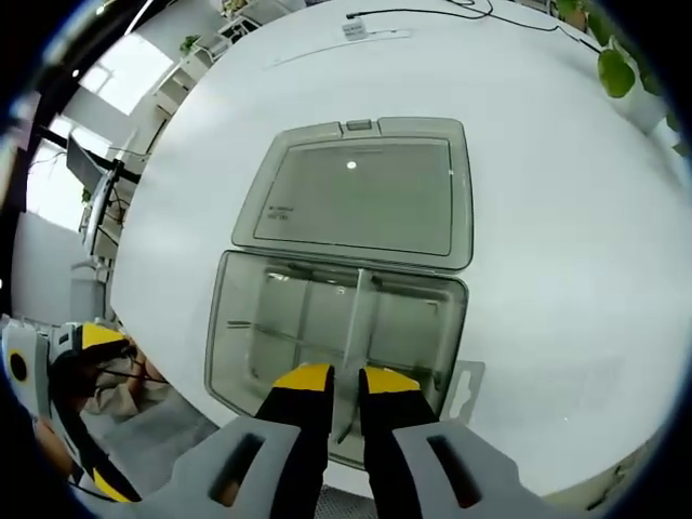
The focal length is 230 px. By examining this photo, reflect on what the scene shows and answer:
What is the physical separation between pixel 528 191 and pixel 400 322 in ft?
0.480

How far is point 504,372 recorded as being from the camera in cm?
11.7

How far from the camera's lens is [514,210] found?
0.136 meters

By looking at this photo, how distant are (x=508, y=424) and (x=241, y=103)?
0.538 meters

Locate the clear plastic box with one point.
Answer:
[233, 325]

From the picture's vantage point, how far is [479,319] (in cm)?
13.2

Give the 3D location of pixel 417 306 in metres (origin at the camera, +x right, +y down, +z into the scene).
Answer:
(0.047, 0.028, 0.147)

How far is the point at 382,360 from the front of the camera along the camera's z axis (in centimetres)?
14.6

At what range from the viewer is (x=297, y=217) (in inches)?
6.29

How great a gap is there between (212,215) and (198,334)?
144 mm

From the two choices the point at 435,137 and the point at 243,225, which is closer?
the point at 435,137

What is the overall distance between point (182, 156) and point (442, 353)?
1.720 feet

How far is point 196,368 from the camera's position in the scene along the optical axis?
20.7 centimetres

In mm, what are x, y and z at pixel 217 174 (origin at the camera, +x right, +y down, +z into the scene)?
(-176, -122, 259)

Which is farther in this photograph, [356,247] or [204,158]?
[204,158]

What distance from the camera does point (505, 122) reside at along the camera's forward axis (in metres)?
0.147

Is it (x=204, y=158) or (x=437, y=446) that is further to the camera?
(x=204, y=158)

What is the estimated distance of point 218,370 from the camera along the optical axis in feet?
0.483

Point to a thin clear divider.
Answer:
(367, 314)
